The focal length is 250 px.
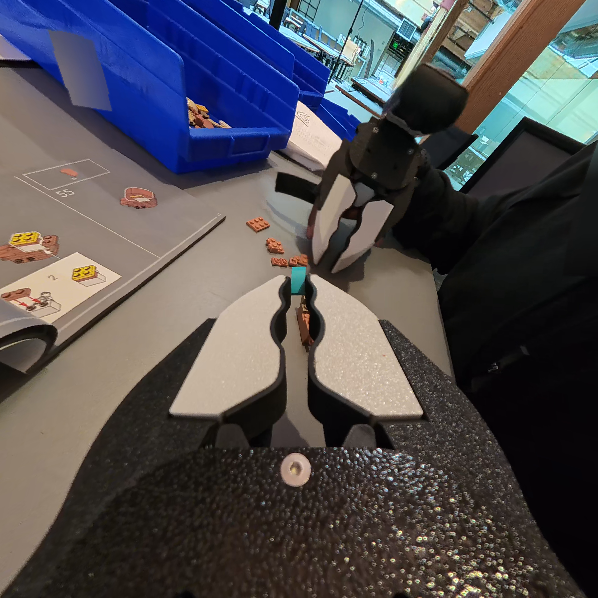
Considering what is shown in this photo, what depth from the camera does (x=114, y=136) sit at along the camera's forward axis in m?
0.27

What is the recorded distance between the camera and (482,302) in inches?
11.25

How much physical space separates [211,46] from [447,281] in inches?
19.26

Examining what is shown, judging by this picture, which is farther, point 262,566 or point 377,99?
point 377,99

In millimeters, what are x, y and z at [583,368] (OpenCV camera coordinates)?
(212, 52, 187)

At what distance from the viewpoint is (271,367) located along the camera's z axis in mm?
75

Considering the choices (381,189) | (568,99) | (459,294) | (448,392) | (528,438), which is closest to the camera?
(448,392)

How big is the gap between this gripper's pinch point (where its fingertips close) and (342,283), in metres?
0.15

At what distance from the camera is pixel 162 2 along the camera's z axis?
36.7 centimetres

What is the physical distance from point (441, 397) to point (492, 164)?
38.39 inches

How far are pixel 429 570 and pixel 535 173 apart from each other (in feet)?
3.17

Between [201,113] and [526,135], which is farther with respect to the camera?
[526,135]

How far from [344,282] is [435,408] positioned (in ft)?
0.75

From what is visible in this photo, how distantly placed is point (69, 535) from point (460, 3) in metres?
6.18

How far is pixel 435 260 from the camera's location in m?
0.43

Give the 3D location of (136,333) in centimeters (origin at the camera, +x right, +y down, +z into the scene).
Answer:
(-10.0, 2.1, 15.5)

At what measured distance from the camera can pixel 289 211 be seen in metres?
0.33

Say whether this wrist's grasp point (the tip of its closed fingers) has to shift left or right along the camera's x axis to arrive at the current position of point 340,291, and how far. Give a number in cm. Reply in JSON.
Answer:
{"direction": "right", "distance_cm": 1.9}

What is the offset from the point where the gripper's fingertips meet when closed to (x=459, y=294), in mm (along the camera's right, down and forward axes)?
(209, 5, 183)

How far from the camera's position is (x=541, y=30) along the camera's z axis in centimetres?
107.5

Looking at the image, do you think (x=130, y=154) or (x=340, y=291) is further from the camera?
(x=130, y=154)

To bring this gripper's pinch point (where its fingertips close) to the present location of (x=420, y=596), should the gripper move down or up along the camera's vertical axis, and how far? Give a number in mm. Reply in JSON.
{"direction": "down", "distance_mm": 53}

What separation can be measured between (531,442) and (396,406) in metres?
0.22

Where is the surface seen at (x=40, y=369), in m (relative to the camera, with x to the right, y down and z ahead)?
(-0.129, 0.035, 0.125)

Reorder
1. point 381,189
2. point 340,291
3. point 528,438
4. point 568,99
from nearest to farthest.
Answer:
1. point 340,291
2. point 528,438
3. point 381,189
4. point 568,99

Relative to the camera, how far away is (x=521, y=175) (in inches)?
27.50

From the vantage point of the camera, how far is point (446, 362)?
277mm
